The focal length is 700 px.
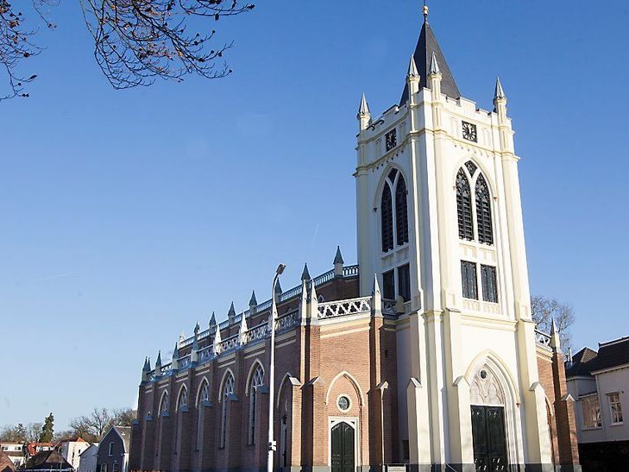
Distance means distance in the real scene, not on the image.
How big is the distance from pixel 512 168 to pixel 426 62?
7617 mm

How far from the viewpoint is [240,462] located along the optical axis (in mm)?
36977

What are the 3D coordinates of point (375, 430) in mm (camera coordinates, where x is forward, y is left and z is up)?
(31752, -2811, -8901)

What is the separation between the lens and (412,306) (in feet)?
109

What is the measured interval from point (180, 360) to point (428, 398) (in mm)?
23228

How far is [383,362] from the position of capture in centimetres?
3318

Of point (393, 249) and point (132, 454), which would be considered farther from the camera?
point (132, 454)

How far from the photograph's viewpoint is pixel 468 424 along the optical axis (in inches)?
1206

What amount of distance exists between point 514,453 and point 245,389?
1448cm

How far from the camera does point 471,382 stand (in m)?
32.6

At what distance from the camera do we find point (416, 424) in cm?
3076

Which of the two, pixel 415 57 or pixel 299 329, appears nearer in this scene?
pixel 299 329

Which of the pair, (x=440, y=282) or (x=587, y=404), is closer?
(x=440, y=282)

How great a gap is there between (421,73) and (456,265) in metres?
11.7

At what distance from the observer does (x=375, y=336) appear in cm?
3305

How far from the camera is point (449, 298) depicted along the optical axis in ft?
108

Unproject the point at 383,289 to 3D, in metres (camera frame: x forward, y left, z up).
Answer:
(36.76, -3.66, -2.83)

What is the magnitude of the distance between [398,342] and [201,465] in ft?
48.9

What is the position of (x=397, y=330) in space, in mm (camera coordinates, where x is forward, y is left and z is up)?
(34226, -4094, -4644)

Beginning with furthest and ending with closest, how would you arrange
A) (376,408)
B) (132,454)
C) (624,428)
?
(132,454) → (624,428) → (376,408)

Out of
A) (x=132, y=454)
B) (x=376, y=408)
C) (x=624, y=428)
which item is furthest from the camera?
(x=132, y=454)

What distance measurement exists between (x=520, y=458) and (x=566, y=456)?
306cm

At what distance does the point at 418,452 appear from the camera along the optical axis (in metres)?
30.3
